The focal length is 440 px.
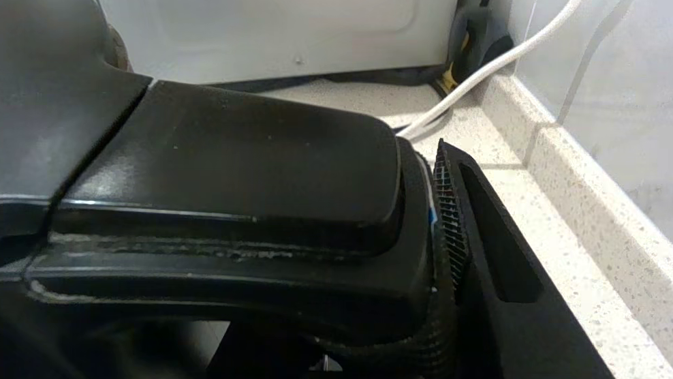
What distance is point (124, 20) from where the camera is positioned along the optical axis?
1.202ft

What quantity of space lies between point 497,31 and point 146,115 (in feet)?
1.270

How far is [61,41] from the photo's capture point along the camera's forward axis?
7.7cm

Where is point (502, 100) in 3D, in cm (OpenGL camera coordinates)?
(15.0, 8.0, -39.0)

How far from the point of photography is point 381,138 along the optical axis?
7.3cm

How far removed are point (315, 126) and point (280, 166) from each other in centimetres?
1.2

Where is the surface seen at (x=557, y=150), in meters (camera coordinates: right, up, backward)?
(0.168, 0.030, -0.327)

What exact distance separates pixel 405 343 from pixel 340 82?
412 millimetres

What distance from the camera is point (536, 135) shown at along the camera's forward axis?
34.9 cm

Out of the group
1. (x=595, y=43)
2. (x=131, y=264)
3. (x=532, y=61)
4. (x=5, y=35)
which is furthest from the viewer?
(x=532, y=61)

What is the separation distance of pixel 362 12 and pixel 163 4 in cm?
16.9

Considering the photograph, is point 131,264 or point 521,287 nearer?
point 131,264

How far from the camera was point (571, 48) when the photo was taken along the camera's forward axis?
0.312 meters

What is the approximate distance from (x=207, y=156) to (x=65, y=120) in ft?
0.070

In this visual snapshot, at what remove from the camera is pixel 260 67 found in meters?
0.418

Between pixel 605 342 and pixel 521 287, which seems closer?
pixel 521 287

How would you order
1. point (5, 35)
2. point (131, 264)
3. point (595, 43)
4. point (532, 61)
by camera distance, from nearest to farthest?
point (131, 264)
point (5, 35)
point (595, 43)
point (532, 61)

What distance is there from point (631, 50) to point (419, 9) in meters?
0.191

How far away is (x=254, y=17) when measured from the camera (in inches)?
15.01

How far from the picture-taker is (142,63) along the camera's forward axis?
39.5 cm

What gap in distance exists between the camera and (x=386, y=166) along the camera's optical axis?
67mm

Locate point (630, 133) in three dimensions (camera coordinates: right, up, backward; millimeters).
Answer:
(188, 35, -271)

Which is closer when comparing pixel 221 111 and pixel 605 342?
pixel 221 111
